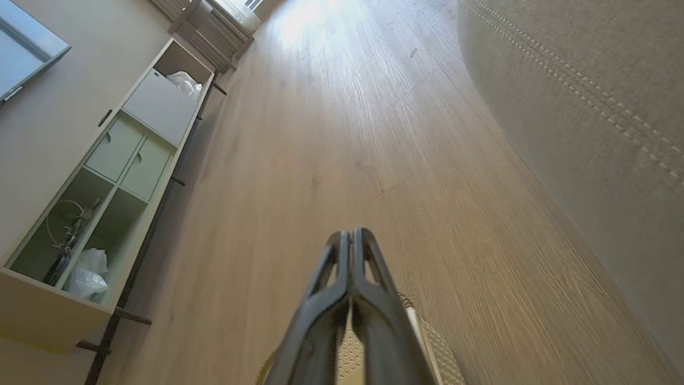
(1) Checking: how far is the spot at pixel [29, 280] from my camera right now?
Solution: The depth is 104.5 cm.
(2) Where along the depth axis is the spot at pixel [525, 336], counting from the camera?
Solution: Depth: 46.0 cm.
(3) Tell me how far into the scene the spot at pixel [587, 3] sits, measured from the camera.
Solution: It's 21.0 cm away.
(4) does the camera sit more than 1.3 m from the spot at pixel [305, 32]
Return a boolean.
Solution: True
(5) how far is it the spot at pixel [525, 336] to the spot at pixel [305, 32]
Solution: approx 204.0 cm
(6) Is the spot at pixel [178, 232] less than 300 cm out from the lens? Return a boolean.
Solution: True
